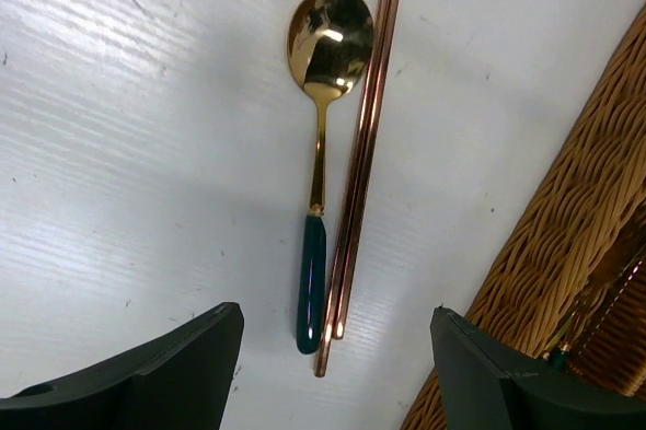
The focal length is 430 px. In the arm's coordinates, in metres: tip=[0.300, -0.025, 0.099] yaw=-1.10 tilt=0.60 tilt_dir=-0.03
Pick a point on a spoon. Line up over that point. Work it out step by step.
Spoon: pixel (332, 33)
Where the gripper would land: (288, 241)
Error right in the image ≈ 0.016 m
Error up in the image ≈ 0.095 m
Image right, in the arm's axes = (cos(yaw), sin(yaw)) = (cos(-1.10), sin(-1.10)) = (0.454, -0.891)
Image up, in the arm's axes = (-sin(yaw), cos(yaw)) = (0.891, 0.454)
Move = error right · image right + error up · image up = 0.016 · (0.454, -0.891) + 0.095 · (0.891, 0.454) = (0.092, 0.029) m
Goal = tip + move = (0.300, -0.025) + (0.092, 0.029) = (0.392, 0.004) m
Length of the move = √(0.092² + 0.029²) = 0.096 m
Lined up already (within 0.02 m)? 0.096 ≥ 0.02, so no
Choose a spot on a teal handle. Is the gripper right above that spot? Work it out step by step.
Teal handle: pixel (312, 278)
Where the gripper would land: (288, 241)
Error right in the image ≈ 0.011 m
Error up in the image ≈ -0.019 m
Image right, in the arm's axes = (cos(yaw), sin(yaw)) = (cos(-1.10), sin(-1.10)) = (0.454, -0.891)
Image up, in the arm's axes = (-sin(yaw), cos(yaw)) = (0.891, 0.454)
Move = error right · image right + error up · image up = 0.011 · (0.454, -0.891) + (-0.019) · (0.891, 0.454) = (-0.012, -0.018) m
Goal = tip + move = (0.300, -0.025) + (-0.012, -0.018) = (0.288, -0.043) m
Length of the move = √((-0.012)² + (-0.018)²) = 0.022 m
Lined up (within 0.02 m)? 0.022 ≥ 0.02, so no
